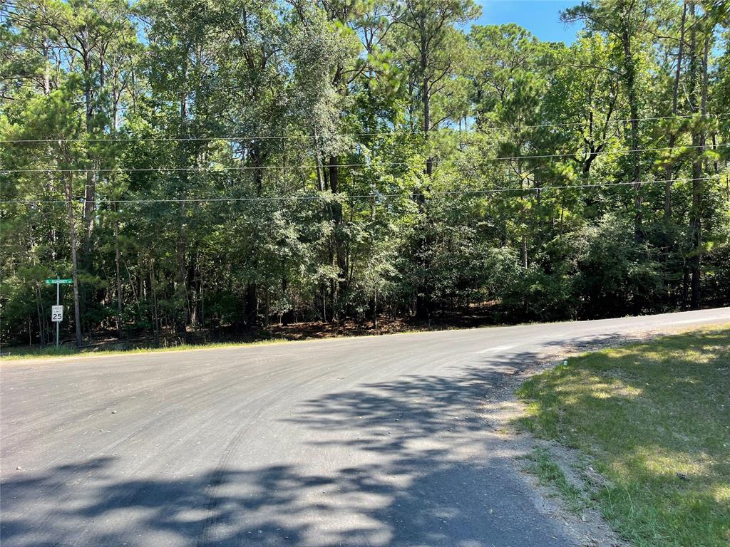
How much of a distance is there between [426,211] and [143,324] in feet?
55.6

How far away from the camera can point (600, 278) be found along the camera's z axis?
73.6 ft

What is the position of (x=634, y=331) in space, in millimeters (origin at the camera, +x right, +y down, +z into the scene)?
(7287, 1573, 11469)

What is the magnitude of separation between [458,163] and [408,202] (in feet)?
14.3

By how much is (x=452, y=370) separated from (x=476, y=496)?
16.2ft

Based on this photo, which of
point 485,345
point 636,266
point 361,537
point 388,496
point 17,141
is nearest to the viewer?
point 361,537

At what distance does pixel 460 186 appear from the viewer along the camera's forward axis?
975 inches

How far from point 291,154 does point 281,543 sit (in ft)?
61.6

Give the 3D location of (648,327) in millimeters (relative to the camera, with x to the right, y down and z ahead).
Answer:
(7987, 1537, 11938)

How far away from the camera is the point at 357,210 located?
75.3ft

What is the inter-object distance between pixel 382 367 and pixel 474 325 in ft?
56.3

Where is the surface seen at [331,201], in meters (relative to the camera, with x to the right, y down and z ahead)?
(-1.61, -3.49, 20.62)

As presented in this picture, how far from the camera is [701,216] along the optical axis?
24141mm

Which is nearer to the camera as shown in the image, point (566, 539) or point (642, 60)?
point (566, 539)

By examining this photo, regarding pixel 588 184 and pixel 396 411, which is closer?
pixel 396 411

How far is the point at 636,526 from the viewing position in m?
3.03

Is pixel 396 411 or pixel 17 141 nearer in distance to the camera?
pixel 396 411

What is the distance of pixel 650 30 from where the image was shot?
24281 millimetres

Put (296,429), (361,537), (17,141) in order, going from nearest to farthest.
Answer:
(361,537), (296,429), (17,141)

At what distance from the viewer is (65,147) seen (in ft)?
59.8

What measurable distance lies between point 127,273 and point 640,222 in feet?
97.0

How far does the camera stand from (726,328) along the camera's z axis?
10.0 metres

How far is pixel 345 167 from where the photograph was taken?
23.4 meters
